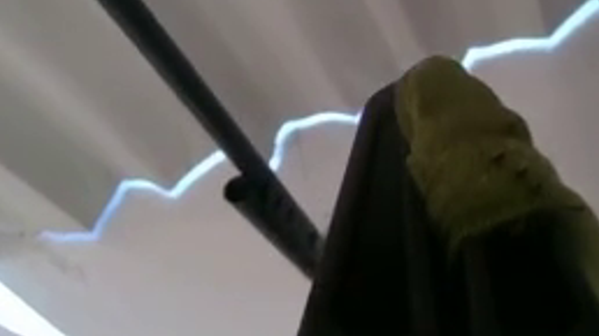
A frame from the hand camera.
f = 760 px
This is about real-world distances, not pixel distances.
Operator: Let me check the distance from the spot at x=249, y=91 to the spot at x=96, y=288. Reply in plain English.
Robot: The distance separating the spot at x=249, y=91 and the spot at x=96, y=288 is roughly 0.52 m.
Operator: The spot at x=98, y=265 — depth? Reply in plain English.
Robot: From the lens, the spot at x=98, y=265 is about 1.63 m away.
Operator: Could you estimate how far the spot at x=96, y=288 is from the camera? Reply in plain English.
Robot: The distance from the camera to the spot at x=96, y=288 comes out to 1.60 m.
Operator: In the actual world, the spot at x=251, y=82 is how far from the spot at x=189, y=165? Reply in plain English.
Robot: Measured in 3D, the distance from the spot at x=251, y=82 to the spot at x=189, y=165 is 0.27 m.
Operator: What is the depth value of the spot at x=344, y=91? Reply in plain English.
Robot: Relative to the camera, the spot at x=344, y=91 sits at a depth of 1.53 m.
